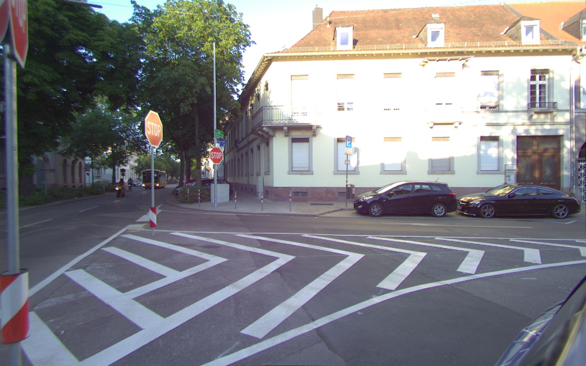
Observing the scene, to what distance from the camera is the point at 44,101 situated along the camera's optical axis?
690 inches

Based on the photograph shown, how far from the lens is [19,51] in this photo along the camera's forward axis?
7.52ft

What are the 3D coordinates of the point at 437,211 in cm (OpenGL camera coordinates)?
(627, -130, -1281)

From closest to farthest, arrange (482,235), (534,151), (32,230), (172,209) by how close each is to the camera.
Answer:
(482,235)
(32,230)
(172,209)
(534,151)

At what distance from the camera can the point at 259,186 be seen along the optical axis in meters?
20.4

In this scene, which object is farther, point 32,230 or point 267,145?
point 267,145

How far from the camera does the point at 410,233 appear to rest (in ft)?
27.7

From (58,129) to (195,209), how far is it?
1108 cm

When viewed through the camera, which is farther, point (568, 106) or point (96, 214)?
point (568, 106)

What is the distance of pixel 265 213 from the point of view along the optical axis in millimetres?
13582

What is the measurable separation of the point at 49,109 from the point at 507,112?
88.0ft

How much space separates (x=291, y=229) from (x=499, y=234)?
18.7ft

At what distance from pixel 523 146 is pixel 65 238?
839 inches

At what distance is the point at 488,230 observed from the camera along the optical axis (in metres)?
9.03

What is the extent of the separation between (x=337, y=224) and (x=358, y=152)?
26.9 ft

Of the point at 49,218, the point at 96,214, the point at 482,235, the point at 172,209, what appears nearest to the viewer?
the point at 482,235

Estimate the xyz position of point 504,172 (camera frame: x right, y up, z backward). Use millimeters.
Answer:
(12046, 368, -16968)

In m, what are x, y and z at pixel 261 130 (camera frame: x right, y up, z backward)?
(-1.71, 2.87, -18.52)

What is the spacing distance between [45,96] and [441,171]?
22978 mm

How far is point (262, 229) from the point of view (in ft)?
29.4

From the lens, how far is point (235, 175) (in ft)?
114

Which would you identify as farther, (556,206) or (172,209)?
(172,209)

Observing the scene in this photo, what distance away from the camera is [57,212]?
14228 mm
